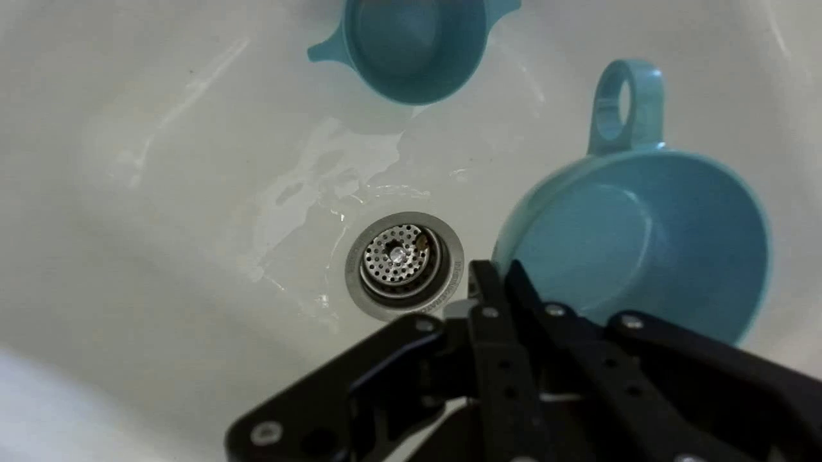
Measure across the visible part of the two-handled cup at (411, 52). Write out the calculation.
Real size ≈ 11.7 cm
Edges: (307, 52), (483, 52)
Size in the image = 483 − 307 = 176 px
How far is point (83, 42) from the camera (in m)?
0.31
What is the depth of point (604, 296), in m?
0.20
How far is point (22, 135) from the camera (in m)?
0.32
